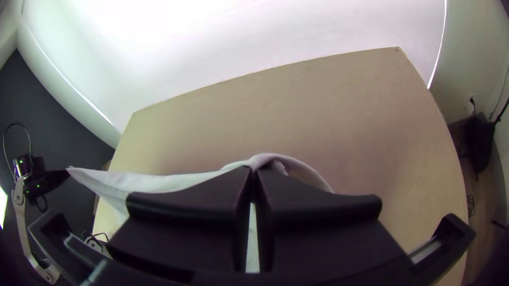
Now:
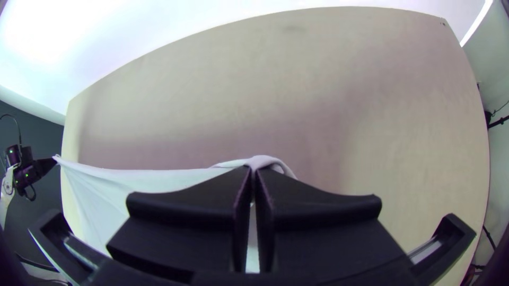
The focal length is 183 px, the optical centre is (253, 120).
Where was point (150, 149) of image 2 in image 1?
[234, 122]
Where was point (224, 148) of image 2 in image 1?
[279, 114]
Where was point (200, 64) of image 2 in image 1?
[266, 84]
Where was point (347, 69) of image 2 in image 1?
[334, 81]
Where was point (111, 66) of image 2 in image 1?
[195, 87]
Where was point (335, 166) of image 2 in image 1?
[330, 115]
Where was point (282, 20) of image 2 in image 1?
[305, 64]
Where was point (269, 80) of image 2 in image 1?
[300, 88]
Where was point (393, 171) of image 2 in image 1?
[360, 115]
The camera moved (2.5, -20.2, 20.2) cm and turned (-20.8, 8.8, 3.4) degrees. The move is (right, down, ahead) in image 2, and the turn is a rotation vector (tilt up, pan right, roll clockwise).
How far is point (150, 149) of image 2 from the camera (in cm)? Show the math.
Match in image 1: (234, 122)
Lens distortion: too large to triangulate
Estimated depth ≈ 23.7 cm
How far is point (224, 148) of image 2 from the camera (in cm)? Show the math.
Match in image 1: (279, 114)
Lens distortion: small
Corrected for the turn = (279, 114) rotated by (20.8, -8.8, -3.4) degrees = (249, 43)
Parallax in y = 43 - 148 = -105 px
Pixels from centre = 43 - 120 = -77 px
Depth = (focal length × move down - pixels from centre × move ahead) / parallax = (183 × (-20.2) - (-77) × 20.2) / (-105) = (-3696.6 - (-1555.4)) / (-105) = -2141.2 / (-105) = 20.4 cm
